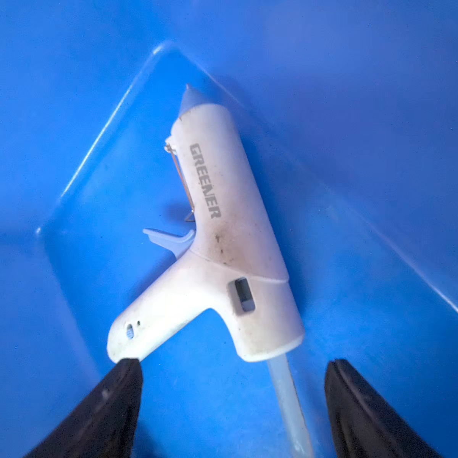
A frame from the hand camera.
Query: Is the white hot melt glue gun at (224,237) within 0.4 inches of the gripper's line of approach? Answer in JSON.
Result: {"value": false}
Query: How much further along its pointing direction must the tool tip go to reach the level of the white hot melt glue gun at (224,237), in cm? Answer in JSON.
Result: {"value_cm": 6.1}
